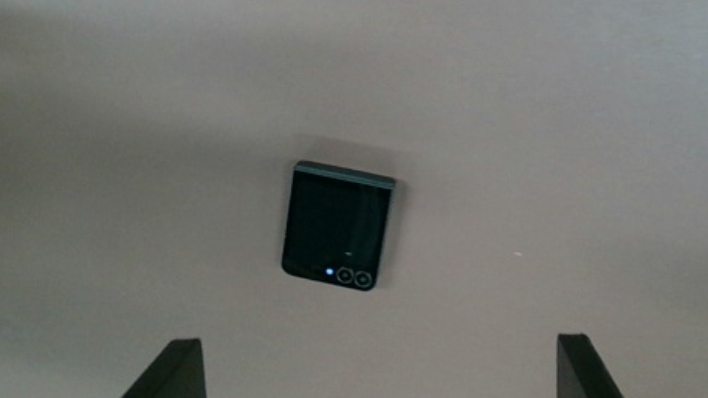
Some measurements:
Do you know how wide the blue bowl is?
This photo doesn't show any blue bowl.

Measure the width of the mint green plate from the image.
I can't see the mint green plate here.

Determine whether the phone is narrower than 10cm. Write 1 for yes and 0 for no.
1

